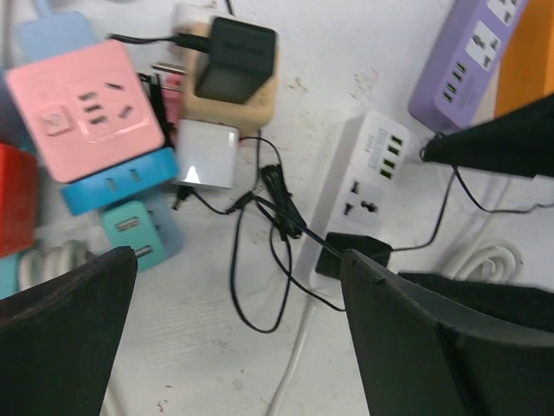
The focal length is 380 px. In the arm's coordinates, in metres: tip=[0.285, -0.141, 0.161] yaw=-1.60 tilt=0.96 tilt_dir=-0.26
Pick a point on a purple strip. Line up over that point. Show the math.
Purple strip: pixel (467, 54)
Going straight down, the gripper lands at: (182, 240)
Gap right in the picture ≈ 0.247 m
Gap up in the picture ≈ 0.169 m
Picture right, in the arm's axes = (cos(yaw), sin(yaw)) = (cos(-1.60), sin(-1.60)) = (-0.029, -1.000)
Picture up, in the arm's axes = (-sin(yaw), cos(yaw)) = (1.000, -0.029)
Move = gap right × picture right + gap up × picture up = 0.247 × (-0.029, -1.000) + 0.169 × (1.000, -0.029) = (0.162, -0.252) m
Goal = tip + move = (0.285, -0.141) + (0.162, -0.252) = (0.447, -0.393) m
Distance to move = √(0.162² + (-0.252)²) = 0.300 m
Lined up before moving (within 0.02 m)? 0.300 ≥ 0.02, so no
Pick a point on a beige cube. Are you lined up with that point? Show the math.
Beige cube: pixel (231, 111)
Going straight down, the gripper lands at: (182, 240)
Gap right in the picture ≈ 0.019 m
Gap up in the picture ≈ 0.083 m
Picture right, in the arm's axes = (cos(yaw), sin(yaw)) = (cos(-1.60), sin(-1.60)) = (-0.029, -1.000)
Picture up, in the arm's axes = (-sin(yaw), cos(yaw)) = (1.000, -0.029)
Move = gap right × picture right + gap up × picture up = 0.019 × (-0.029, -1.000) + 0.083 × (1.000, -0.029) = (0.082, -0.021) m
Goal = tip + move = (0.285, -0.141) + (0.082, -0.021) = (0.367, -0.162) m
Distance to move = √(0.082² + (-0.021)²) = 0.085 m
Lined up (within 0.02 m)? 0.085 ≥ 0.02, so no
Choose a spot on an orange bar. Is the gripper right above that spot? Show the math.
Orange bar: pixel (536, 48)
Going straight down, the gripper lands at: (182, 240)
Gap right in the picture ≈ 0.331 m
Gap up in the picture ≈ 0.187 m
Picture right, in the arm's axes = (cos(yaw), sin(yaw)) = (cos(-1.60), sin(-1.60)) = (-0.029, -1.000)
Picture up, in the arm's axes = (-sin(yaw), cos(yaw)) = (1.000, -0.029)
Move = gap right × picture right + gap up × picture up = 0.331 × (-0.029, -1.000) + 0.187 × (1.000, -0.029) = (0.177, -0.336) m
Goal = tip + move = (0.285, -0.141) + (0.177, -0.336) = (0.462, -0.477) m
Distance to move = √(0.177² + (-0.336)²) = 0.380 m
Lined up (within 0.02 m)? 0.380 ≥ 0.02, so no
